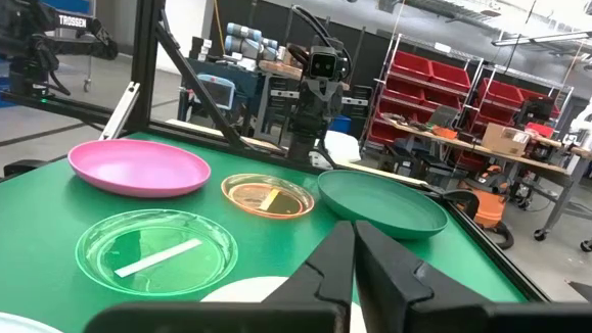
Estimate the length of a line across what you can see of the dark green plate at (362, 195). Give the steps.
Physical span ≈ 24.0 cm
Opposite edges: (318, 180), (443, 228)
Span in pixels = √((443 - 318)² + (228 - 180)²) = 134 px
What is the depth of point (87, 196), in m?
0.416
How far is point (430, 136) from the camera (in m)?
2.839
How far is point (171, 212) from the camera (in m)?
0.419
